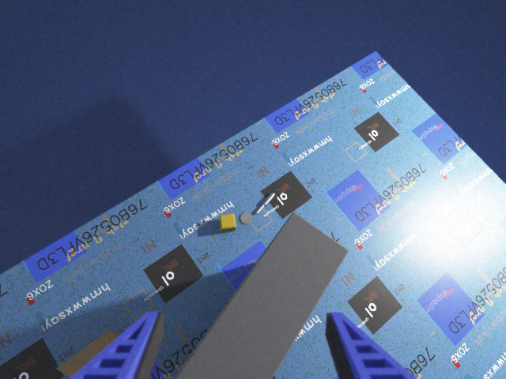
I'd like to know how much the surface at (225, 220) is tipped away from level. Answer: Around 1°.
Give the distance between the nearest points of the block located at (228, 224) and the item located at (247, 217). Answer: Around 1.1 cm.
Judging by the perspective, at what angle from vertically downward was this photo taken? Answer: Around 23°.
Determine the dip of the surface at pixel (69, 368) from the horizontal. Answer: Around 60°.
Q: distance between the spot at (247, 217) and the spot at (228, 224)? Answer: Around 3.9 cm.
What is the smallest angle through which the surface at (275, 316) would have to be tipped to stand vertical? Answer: Around 90°.
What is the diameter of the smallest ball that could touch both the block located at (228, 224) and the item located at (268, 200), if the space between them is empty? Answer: Around 3.5 cm.
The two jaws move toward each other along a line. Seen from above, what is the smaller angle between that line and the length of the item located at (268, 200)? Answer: Around 51°.
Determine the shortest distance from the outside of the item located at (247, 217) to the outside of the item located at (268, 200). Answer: Around 0.7 cm.
